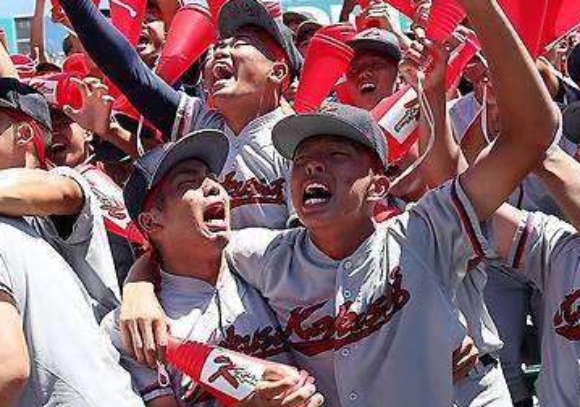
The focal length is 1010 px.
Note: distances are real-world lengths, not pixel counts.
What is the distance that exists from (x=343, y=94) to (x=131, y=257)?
57.7 inches

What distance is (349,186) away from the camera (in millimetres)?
3034

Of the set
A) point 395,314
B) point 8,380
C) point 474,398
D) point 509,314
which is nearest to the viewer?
point 8,380

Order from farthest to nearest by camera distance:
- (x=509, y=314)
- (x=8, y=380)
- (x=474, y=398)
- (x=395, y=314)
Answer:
(x=509, y=314)
(x=474, y=398)
(x=395, y=314)
(x=8, y=380)

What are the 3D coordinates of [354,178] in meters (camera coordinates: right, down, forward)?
(0.19, -0.07, 3.05)

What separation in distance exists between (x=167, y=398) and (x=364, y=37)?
108 inches

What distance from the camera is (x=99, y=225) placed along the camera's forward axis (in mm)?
3234

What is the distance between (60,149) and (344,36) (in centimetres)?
158

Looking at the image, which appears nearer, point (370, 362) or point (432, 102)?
point (370, 362)

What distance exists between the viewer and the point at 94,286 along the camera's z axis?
3.27 meters

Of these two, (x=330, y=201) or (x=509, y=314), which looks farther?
(x=509, y=314)

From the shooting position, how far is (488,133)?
453 cm

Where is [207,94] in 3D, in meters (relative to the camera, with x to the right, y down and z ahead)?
(-0.37, -0.48, 4.50)

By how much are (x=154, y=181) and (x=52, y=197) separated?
0.37 metres

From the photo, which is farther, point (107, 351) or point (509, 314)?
point (509, 314)

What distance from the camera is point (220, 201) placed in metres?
3.16

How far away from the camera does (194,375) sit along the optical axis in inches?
108

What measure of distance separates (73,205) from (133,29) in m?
2.79

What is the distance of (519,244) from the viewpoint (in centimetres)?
335

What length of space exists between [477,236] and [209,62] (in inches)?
78.6

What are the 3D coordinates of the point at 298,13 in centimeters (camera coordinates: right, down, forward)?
(6, -140, 755)

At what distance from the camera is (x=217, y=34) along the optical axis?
16.7ft

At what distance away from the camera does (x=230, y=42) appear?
14.5 feet
